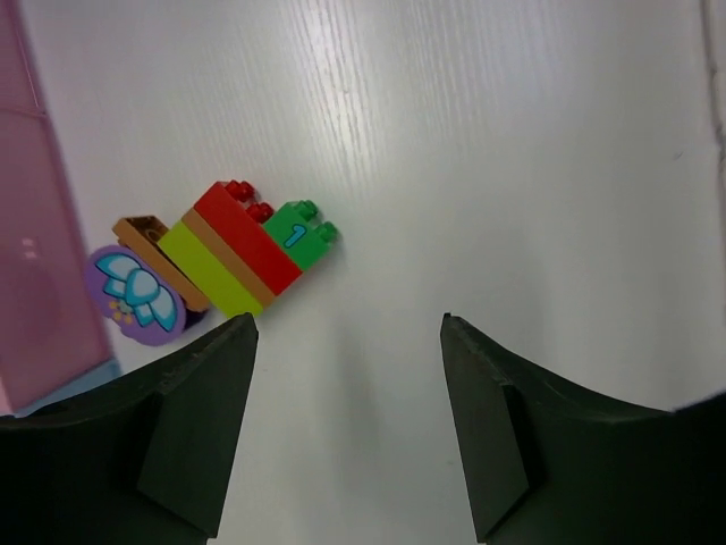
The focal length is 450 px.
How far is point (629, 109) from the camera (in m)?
0.232
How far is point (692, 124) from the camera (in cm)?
23.1
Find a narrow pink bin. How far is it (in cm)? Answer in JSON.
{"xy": [53, 341], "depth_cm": 23.3}
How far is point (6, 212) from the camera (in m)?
0.218
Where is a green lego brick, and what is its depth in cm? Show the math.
Location: (306, 239)
Edges: (280, 208), (324, 254)
Span in pixels = √((324 − 280)² + (254 − 208)²) = 64 px
Real span ≈ 3.2 cm
Depth = focal length × real span / span in pixels = 450 × 3.2 / 64 = 22.5 cm
